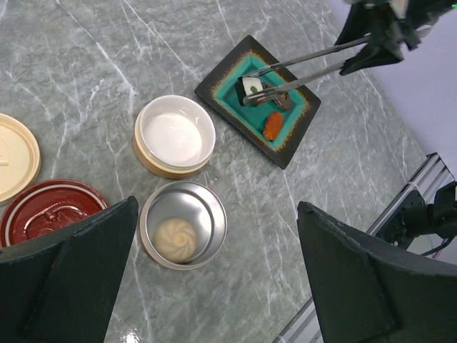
Q1. How far across, left or right, is the cream lid near (19, 150) from the jaws (m)? Digits only. Positive means right.
A1. -0.25

Q2. L/R offset to the red lid near (51, 205) from the tips (m)? Digits only. Count right as positive.
A2. -0.21

Q3. How far must I push the gripper forward so the fingertips line up with the red lid near (51, 205) (m)? Digits only.
A3. 0.10

